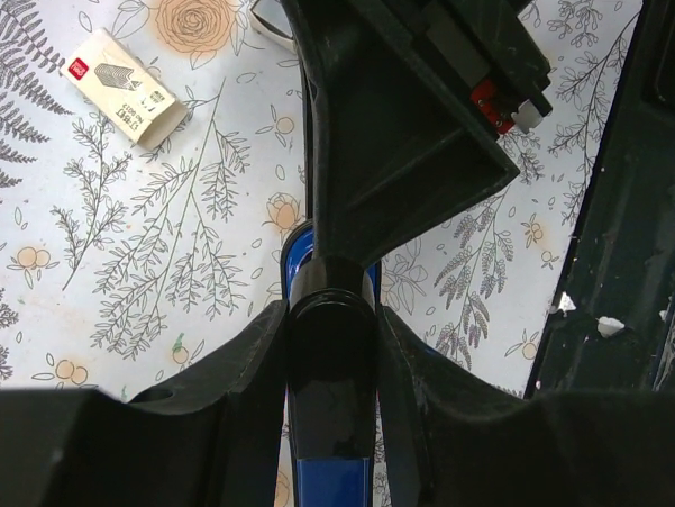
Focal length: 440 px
**If I drew a straight line from point [247, 280] to point [471, 249], how long would it be in inches? Roughly is fine. Digits only.**
5

**distance from camera to point [602, 63] in inches? Roughly is fine. Digits only.**
10

**Seen from the camera, which is farther off, point [348, 60] or point [554, 247]?**
point [554, 247]

**Find the distance between point [273, 256] and the camera. Measure in inches. Roughly is fine. Digits only.**
9

**whether point [471, 249] is farther from the viewer than point [233, 445]**
yes

**Estimate the camera's range to point [247, 280]. Measure in inches. Roughly is fine. Digits only.**
9

